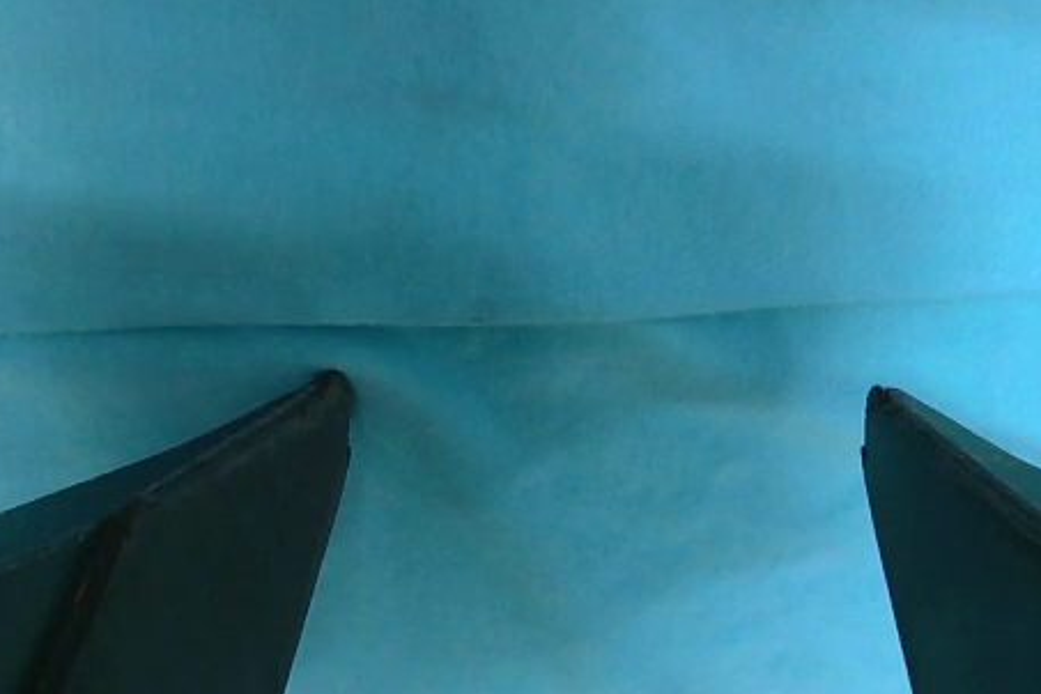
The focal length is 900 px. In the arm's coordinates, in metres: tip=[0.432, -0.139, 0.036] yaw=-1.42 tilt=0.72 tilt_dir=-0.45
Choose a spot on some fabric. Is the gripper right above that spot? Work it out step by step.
Fabric: pixel (633, 118)
Going straight down, the gripper lands at: (556, 360)
Error right in the image ≈ 0.015 m
Error up in the image ≈ 0.043 m
Image right, in the arm's axes = (cos(yaw), sin(yaw)) = (cos(-1.42), sin(-1.42)) = (0.150, -0.989)
Image up, in the arm's axes = (-sin(yaw), cos(yaw)) = (0.989, 0.150)
Move = error right × image right + error up × image up = 0.015 × (0.150, -0.989) + 0.043 × (0.989, 0.150) = (0.045, -0.008) m
Target = tip + move = (0.432, -0.139) + (0.045, -0.008) = (0.477, -0.147) m
Length of the move = √(0.045² + (-0.008)²) = 0.046 m
Lined up (within 0.02 m)? 0.046 ≥ 0.02, so no
